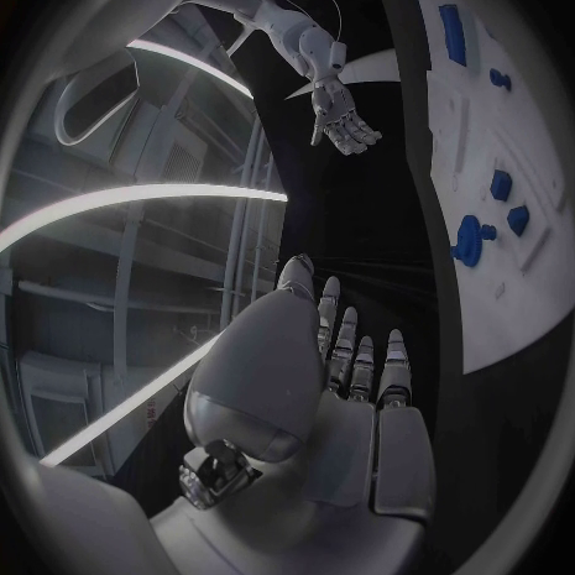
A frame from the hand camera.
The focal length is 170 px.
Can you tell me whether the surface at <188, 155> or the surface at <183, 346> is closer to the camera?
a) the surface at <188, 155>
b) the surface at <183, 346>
a

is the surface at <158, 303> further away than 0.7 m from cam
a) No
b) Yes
b

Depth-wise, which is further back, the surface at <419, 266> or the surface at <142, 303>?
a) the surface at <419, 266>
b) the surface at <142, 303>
b

